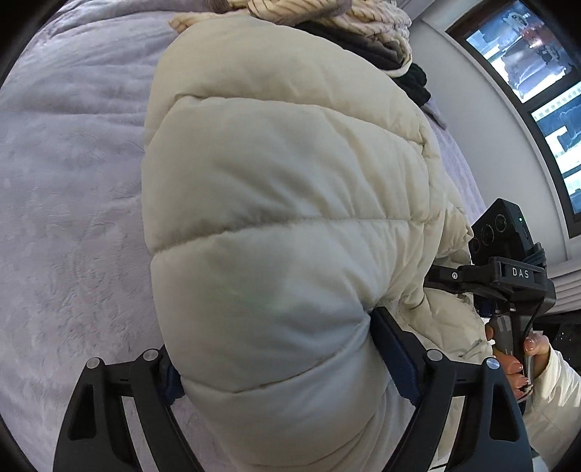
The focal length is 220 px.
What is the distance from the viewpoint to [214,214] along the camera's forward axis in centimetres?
6.2

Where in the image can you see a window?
(537, 90)

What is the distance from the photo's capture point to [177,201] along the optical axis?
0.204ft

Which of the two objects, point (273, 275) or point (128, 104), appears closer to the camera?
point (273, 275)

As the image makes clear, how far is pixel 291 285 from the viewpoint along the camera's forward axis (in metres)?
0.071

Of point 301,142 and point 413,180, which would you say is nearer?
point 301,142

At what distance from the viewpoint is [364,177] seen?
0.082 metres

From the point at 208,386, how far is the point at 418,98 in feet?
2.286

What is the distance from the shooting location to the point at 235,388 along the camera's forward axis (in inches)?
2.74

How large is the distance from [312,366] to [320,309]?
2.5 centimetres

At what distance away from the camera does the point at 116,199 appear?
0.513 feet

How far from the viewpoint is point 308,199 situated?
2.86 inches

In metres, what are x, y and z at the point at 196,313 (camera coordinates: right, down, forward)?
(-0.030, 0.021, 0.065)

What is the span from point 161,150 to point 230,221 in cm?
3.7

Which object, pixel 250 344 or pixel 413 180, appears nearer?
pixel 250 344

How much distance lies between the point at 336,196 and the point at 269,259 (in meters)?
0.033

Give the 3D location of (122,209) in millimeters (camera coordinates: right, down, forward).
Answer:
(-150, -33, 156)

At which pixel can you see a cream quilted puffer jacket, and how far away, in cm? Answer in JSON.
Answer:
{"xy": [283, 203], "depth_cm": 6.9}

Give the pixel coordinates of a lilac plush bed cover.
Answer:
(72, 182)

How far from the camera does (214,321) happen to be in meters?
0.066
